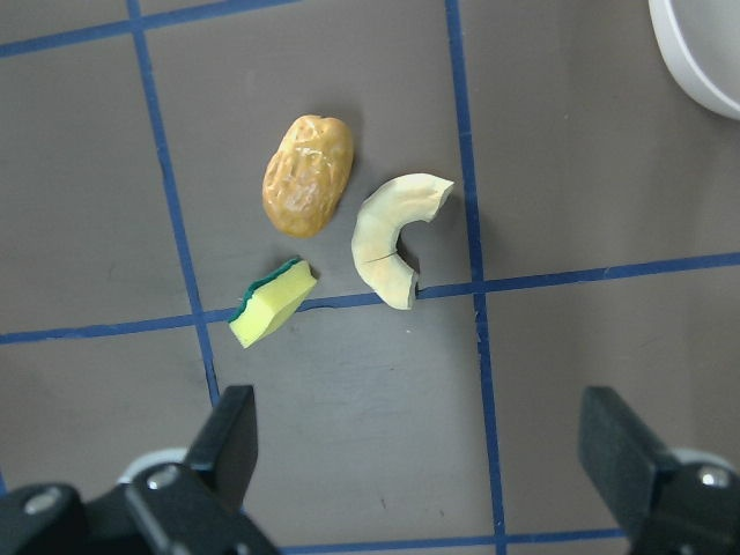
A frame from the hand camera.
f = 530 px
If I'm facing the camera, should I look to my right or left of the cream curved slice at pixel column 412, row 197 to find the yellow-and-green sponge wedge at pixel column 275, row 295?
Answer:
Right
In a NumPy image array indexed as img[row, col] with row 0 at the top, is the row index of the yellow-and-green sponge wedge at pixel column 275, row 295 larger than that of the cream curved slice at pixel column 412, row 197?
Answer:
Yes
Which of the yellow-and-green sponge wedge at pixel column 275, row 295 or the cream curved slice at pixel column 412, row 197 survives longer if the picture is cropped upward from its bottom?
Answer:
The cream curved slice
